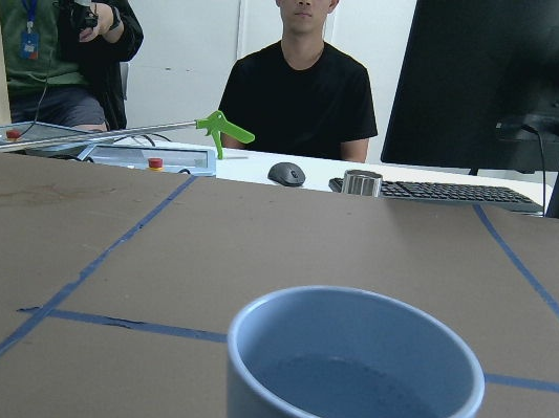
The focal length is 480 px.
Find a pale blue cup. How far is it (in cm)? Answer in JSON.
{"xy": [356, 397], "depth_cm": 18.9}
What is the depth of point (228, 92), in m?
1.574
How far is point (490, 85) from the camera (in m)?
0.715
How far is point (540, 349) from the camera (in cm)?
35.8
